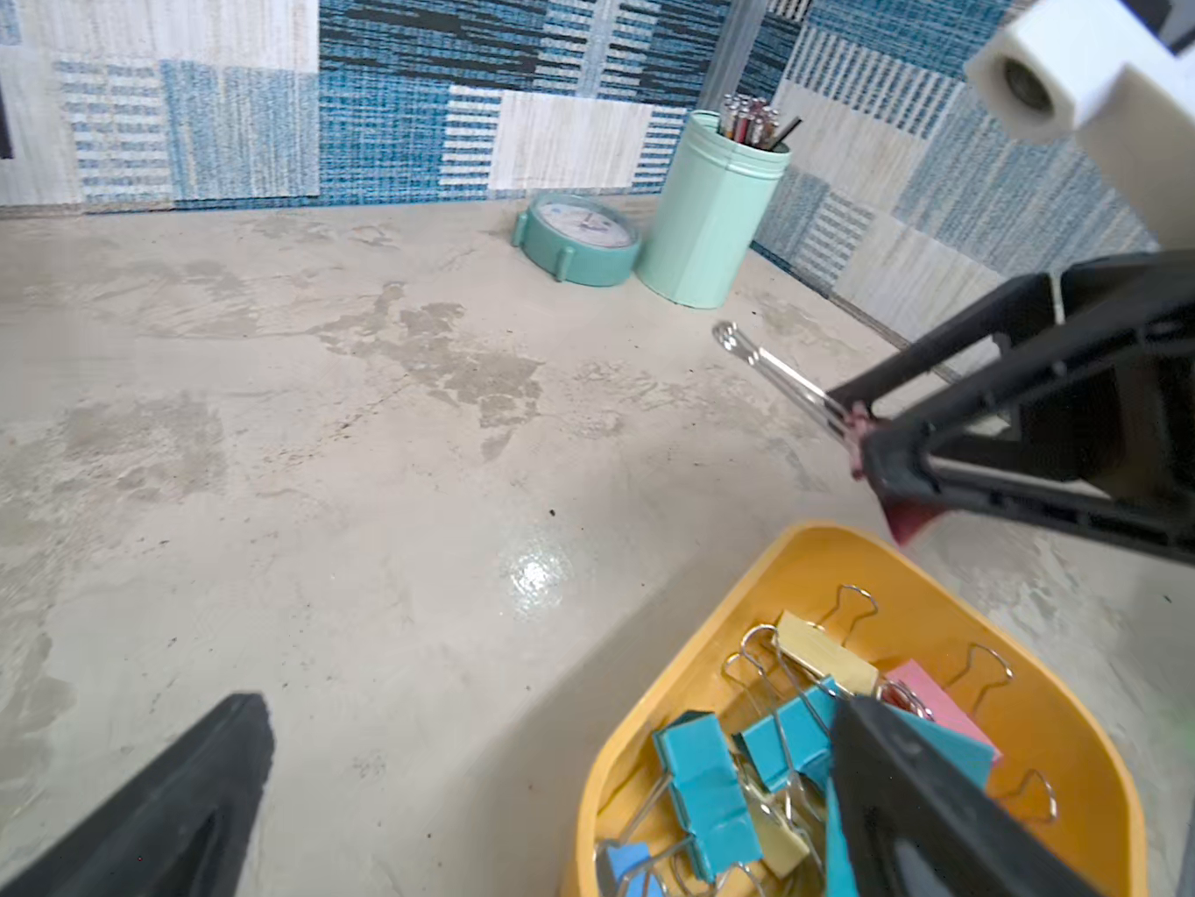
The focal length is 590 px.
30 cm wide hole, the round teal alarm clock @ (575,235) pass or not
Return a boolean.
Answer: True
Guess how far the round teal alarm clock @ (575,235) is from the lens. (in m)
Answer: About 0.576 m.
